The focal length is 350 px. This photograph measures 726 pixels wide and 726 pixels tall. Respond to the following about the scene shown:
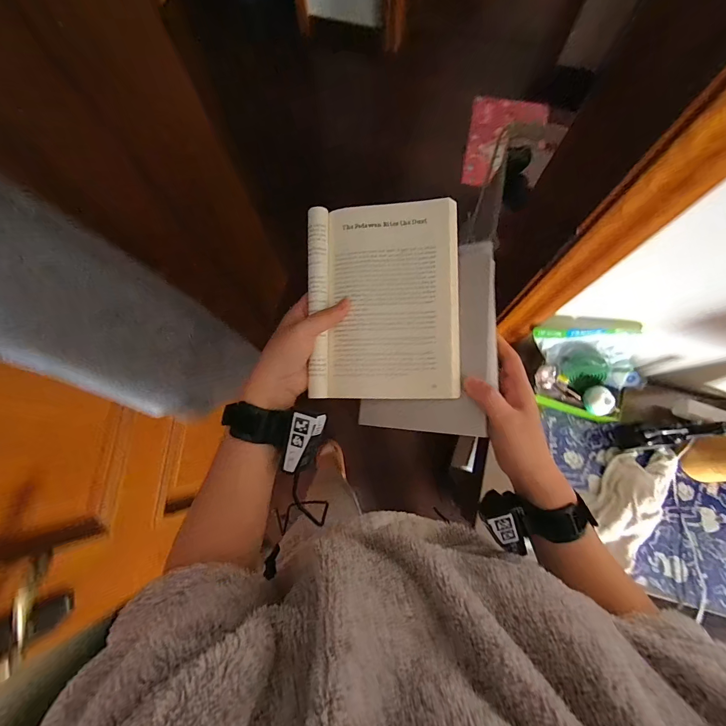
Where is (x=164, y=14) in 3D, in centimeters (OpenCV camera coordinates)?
(-103.5, -181.7, 181.0)

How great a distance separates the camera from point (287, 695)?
0.587 feet

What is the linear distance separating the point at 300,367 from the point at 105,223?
0.549 m

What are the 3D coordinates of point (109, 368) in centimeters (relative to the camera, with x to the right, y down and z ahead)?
(-31.4, 0.6, 43.0)

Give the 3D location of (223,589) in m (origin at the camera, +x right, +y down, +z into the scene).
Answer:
(-0.111, 0.180, 0.277)

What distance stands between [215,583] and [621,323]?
74.6cm

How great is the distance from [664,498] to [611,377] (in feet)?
0.940

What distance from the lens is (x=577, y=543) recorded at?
335 mm

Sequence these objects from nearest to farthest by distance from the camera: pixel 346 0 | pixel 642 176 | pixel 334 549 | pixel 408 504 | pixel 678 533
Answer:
pixel 334 549 → pixel 642 176 → pixel 678 533 → pixel 408 504 → pixel 346 0

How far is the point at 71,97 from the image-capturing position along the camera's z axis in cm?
55.5

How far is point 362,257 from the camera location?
38.1 centimetres

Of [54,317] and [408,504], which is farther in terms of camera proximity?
[408,504]

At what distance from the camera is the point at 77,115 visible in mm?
570

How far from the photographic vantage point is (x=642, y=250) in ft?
2.874

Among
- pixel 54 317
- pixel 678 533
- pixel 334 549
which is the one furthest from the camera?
pixel 678 533

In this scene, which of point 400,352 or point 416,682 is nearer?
point 416,682

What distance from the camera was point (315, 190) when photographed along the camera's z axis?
2469 millimetres

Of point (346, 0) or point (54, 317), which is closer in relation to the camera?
point (54, 317)

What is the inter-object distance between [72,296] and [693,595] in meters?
1.152

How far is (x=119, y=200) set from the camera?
2.180 ft

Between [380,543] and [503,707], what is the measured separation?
5.31 inches

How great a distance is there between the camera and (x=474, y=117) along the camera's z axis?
175.7cm

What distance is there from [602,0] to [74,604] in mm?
2524
